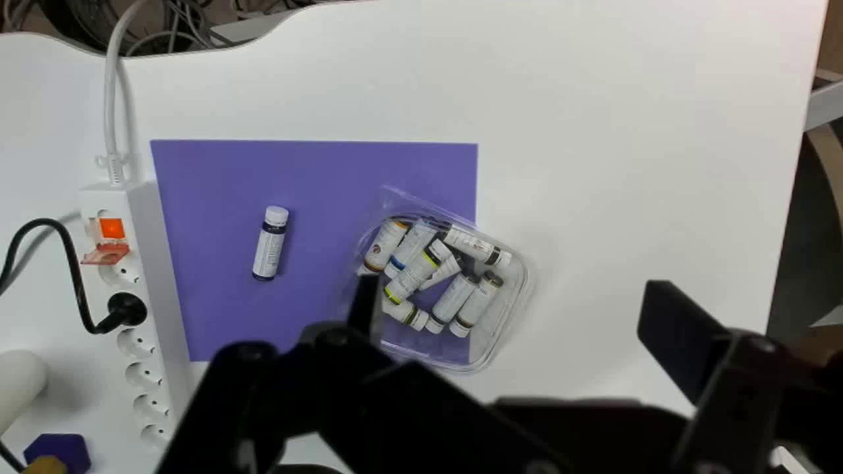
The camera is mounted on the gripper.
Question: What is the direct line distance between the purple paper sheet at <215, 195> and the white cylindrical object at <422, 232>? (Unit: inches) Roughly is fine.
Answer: about 9 inches

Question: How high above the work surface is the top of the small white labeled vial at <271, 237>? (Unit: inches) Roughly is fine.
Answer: about 1 inch

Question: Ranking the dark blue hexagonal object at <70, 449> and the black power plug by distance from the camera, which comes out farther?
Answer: the dark blue hexagonal object

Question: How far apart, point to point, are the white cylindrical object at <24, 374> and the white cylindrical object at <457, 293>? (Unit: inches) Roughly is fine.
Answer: about 20 inches

